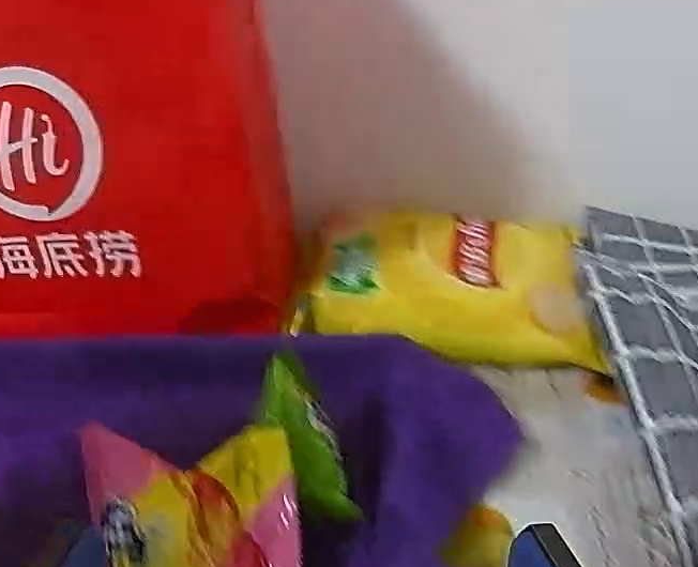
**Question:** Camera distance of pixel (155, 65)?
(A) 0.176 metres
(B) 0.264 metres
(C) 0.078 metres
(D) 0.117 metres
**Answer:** B

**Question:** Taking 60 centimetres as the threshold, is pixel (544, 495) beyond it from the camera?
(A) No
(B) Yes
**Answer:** A

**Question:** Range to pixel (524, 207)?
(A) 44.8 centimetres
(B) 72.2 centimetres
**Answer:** A

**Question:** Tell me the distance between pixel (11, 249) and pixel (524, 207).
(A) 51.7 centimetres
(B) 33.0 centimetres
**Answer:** B

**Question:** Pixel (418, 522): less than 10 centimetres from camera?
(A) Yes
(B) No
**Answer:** B

